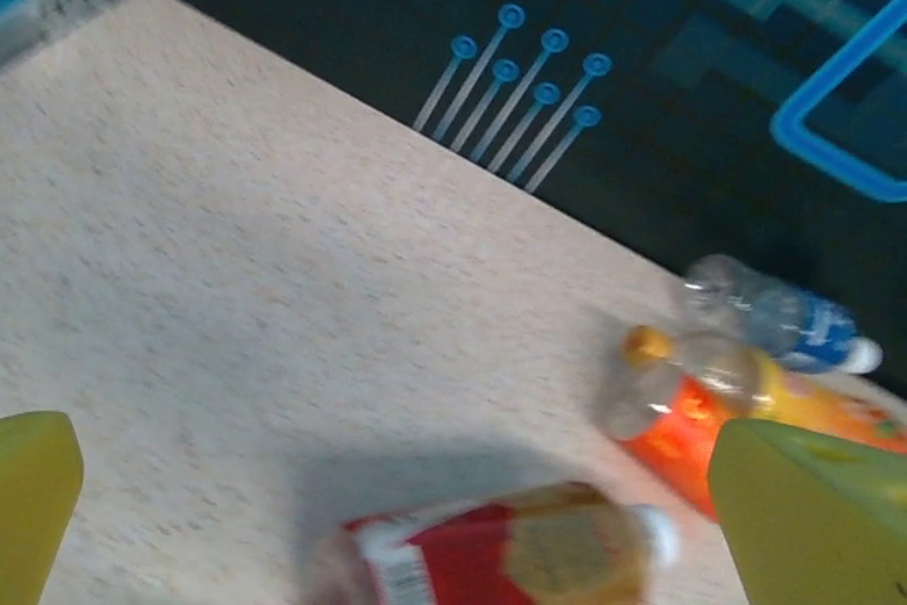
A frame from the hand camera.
Query: From the fingertips, how far forward (along the gripper axis) is the red-labelled bottle seen at (x=499, y=550)? (in metres)
Result: 0.097 m
Query: In which lateral direction, left or right, does the red-labelled bottle seen at (x=499, y=550) sit relative to the gripper?
Result: right
Query: Compute the up-down displacement of the red-labelled bottle seen at (x=499, y=550) from the gripper's pointing axis in the gripper's frame. (in metres)
Result: 0.161 m down
